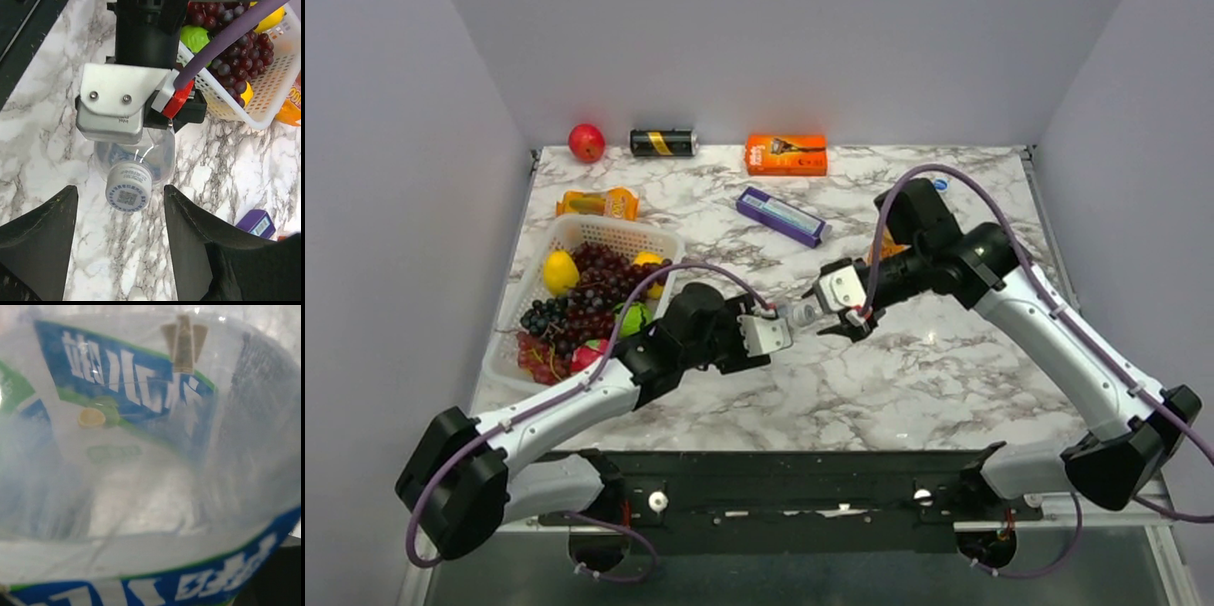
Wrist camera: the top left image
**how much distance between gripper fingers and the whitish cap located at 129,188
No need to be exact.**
1 centimetre

